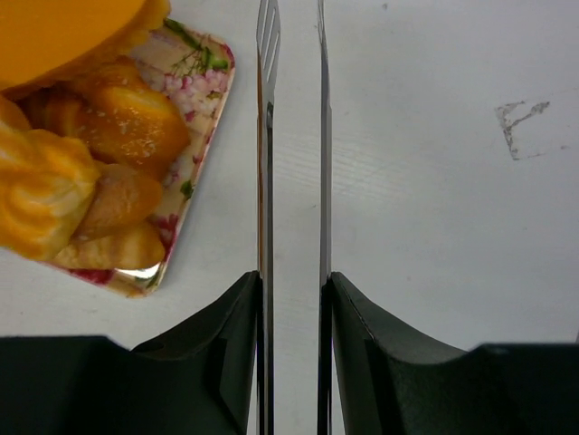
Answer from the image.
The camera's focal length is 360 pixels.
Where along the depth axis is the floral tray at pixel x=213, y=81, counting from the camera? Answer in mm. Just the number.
274

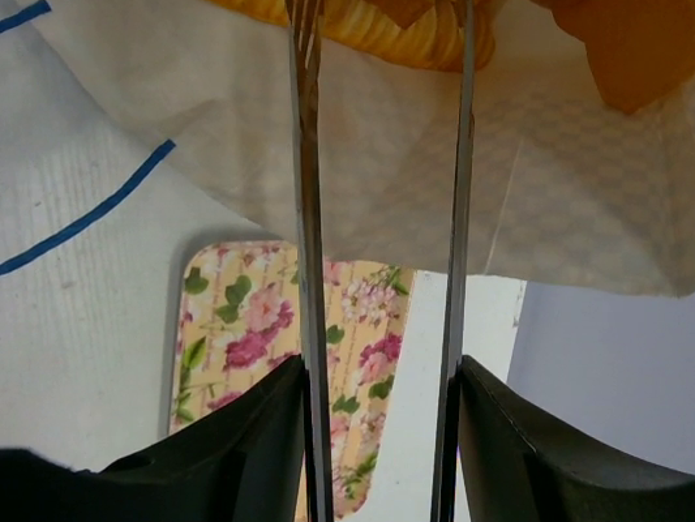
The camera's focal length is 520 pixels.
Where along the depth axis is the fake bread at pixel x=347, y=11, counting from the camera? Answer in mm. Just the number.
302

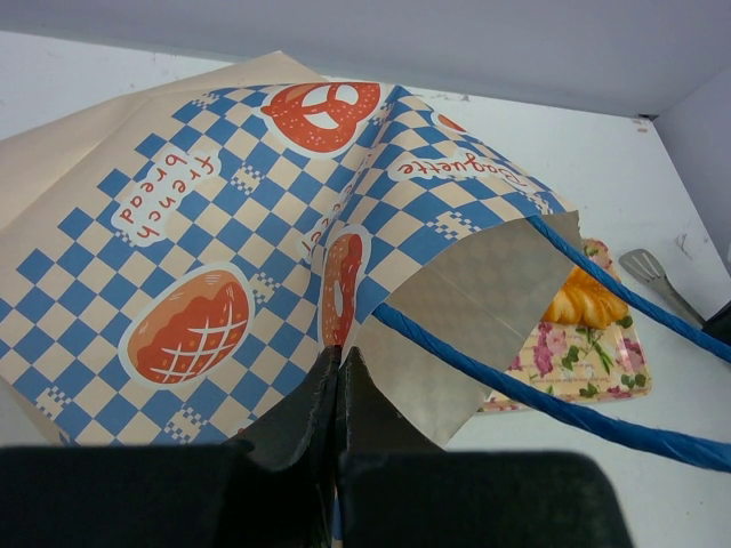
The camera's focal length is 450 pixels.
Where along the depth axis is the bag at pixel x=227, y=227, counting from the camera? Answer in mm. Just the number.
206

